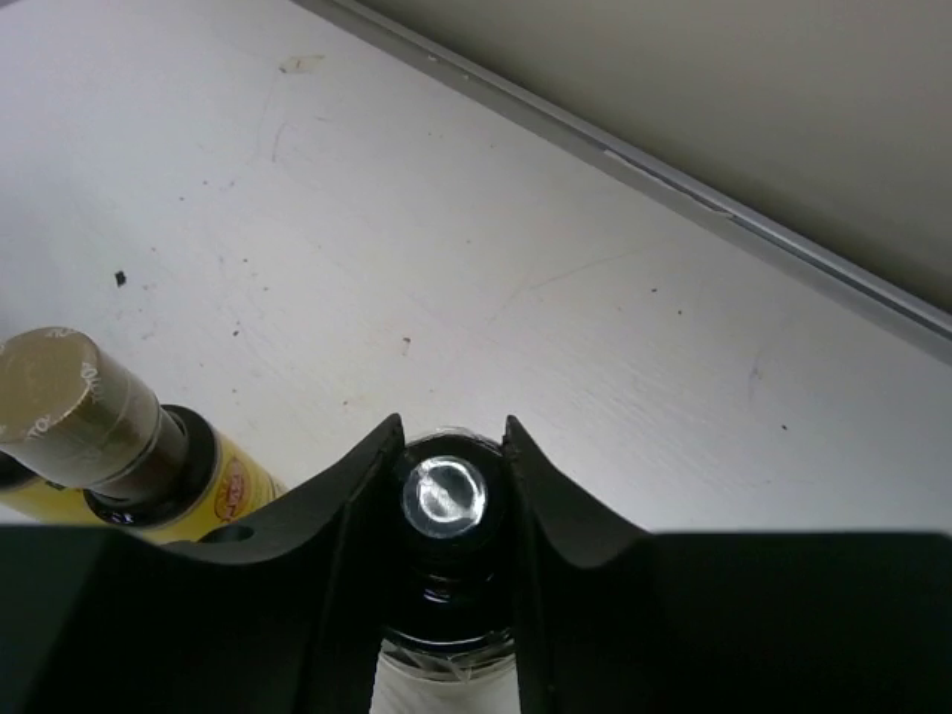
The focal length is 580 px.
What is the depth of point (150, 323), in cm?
31.4
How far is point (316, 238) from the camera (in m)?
0.34
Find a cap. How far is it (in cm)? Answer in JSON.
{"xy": [78, 415], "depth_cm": 11.8}
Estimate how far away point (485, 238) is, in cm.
33.6
